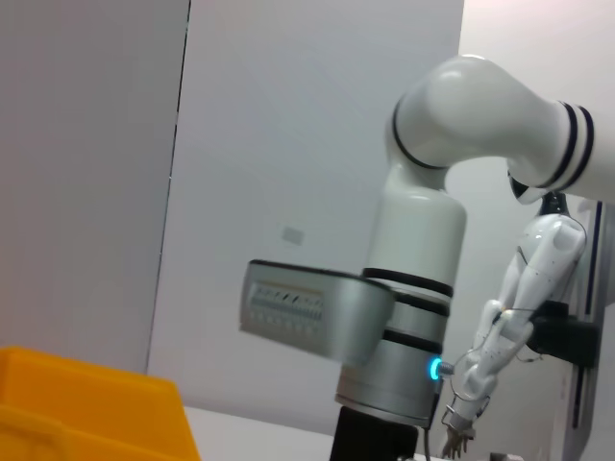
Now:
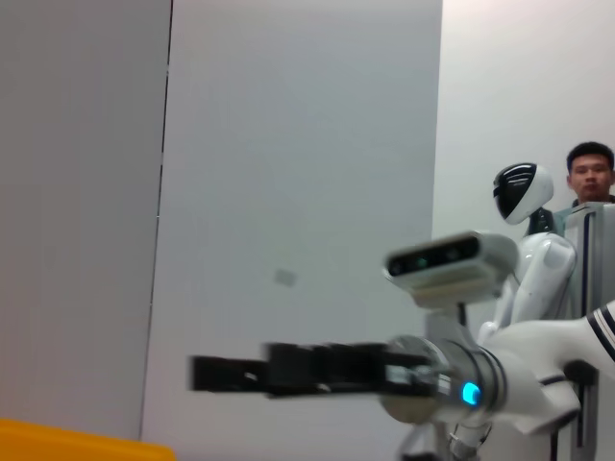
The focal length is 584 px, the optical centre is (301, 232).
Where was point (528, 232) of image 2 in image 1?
[539, 213]
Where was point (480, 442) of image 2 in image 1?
[476, 416]
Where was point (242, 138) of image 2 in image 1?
[259, 95]
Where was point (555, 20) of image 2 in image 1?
[584, 0]
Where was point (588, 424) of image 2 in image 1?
[585, 406]
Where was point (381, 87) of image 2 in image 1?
[401, 51]
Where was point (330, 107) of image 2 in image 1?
[348, 68]
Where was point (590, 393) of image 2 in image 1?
[589, 375]
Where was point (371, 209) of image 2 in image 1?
[382, 173]
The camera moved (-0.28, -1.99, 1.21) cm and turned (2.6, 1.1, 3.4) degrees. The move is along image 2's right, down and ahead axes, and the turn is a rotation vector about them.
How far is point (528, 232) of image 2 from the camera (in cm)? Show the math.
Match in image 1: (539, 213)
Lens distortion: small
Corrected for the turn = (539, 213) rotated by (-2.6, -1.1, -3.4) degrees = (525, 226)
Disparity in y = 226 - 232 = -6 px, too small to triangulate
Depth by eye ≈ 198.5 cm
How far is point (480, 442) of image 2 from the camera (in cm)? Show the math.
Match in image 1: (476, 416)
Lens distortion: small
Corrected for the turn = (476, 416) rotated by (-2.6, -1.1, -3.4) degrees = (478, 434)
Disparity in y = 434 - 442 = -8 px, too small to triangulate
Depth by eye ≈ 186.5 cm
